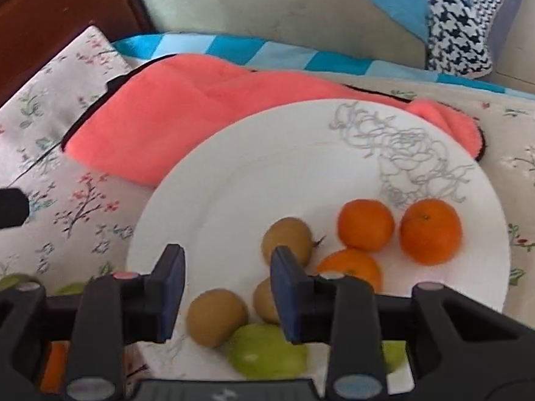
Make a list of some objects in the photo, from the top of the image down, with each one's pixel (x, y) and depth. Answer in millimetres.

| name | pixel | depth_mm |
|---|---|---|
| pink cloth | [168, 106] | 331 |
| white plate | [305, 160] | 276 |
| orange fruit | [364, 224] | 209 |
| orange fruit | [431, 232] | 196 |
| brown round fruit | [293, 233] | 221 |
| orange fruit | [356, 263] | 195 |
| brown round fruit | [263, 303] | 202 |
| brown round fruit | [214, 315] | 202 |
| green fruit | [257, 351] | 185 |

